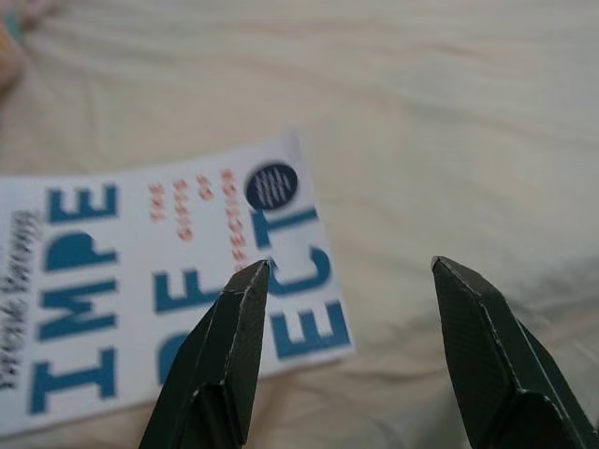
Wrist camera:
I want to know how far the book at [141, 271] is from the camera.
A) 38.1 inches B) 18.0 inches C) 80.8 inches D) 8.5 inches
D
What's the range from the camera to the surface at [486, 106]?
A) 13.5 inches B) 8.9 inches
A
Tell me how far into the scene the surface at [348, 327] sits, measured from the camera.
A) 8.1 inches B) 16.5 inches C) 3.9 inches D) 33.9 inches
A
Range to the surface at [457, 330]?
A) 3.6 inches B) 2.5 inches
A
